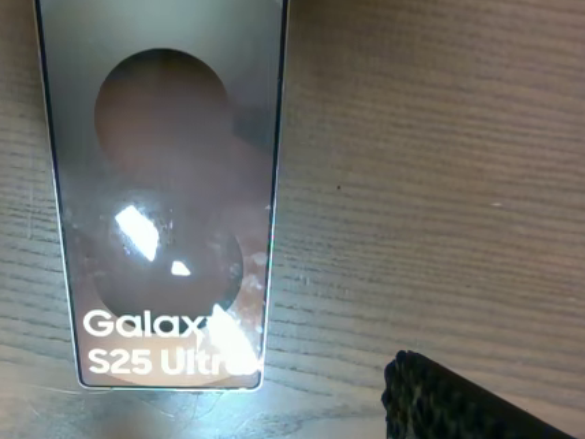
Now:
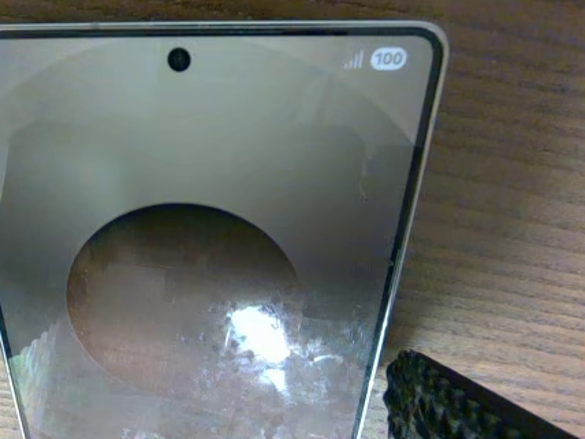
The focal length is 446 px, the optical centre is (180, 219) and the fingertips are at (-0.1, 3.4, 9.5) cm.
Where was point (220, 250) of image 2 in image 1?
[183, 86]
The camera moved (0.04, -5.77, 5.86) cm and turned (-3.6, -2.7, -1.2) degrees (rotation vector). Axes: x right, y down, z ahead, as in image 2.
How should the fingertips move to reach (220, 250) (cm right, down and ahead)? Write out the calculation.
Same point in image 1: (183, 86)
Lens distortion: small
Without the rotation = (183, 86) rotated by (3.6, 2.7, 1.2) degrees = (207, 55)
Disparity in y = 55 - 250 = -195 px
Pixels from centre = 55 - 219 = -164 px
Depth = (focal length × move down - pixels from centre × move ahead) / disparity = (446 × (-5.77) - (-164) × 5.86) / (-195) = (-2573.42 - (-961.04)) / (-195) = -1612.38 / (-195) = 8.3 cm
Right of the camera = (x - centre x) × depth / focal length = (220 - 180) × 8.3 / 446 = 0.7 cm
Down from the camera = (y - centre y) × depth / focal length = (250 - 219) × 8.3 / 446 = 0.6 cm
From the fingertips = (right, down, depth) - fingertips = (0.7, 0.6, 8.3) - (-0.1, 3.4, 9.5) = (0.8, -2.8, -1.2) cm
Between the fingers? no
